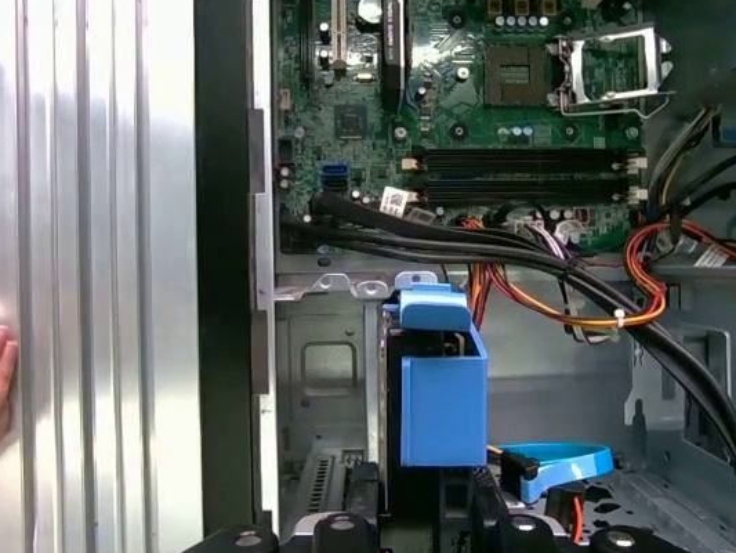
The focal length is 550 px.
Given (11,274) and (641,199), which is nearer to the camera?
(641,199)

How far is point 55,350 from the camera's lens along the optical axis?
380 mm

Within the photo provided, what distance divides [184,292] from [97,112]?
0.135 m

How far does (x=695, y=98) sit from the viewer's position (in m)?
0.326

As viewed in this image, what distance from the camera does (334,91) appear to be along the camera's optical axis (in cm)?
35.6

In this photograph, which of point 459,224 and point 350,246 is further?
point 459,224

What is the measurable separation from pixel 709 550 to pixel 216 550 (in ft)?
0.832

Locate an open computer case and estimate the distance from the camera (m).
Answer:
[223,205], 0.201 m

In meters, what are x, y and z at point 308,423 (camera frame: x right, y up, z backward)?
(-0.040, -0.099, -0.374)

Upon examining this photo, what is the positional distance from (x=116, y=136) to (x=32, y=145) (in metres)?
0.057

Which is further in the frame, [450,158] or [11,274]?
[11,274]

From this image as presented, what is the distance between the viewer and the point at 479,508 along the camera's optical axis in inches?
4.70

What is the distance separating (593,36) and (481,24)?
0.241 ft

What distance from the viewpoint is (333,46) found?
13.59 inches

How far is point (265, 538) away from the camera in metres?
0.105

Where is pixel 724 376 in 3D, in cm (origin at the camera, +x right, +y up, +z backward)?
(18.8, -5.3, -27.8)

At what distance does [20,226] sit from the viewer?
377 millimetres

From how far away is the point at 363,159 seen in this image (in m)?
0.357
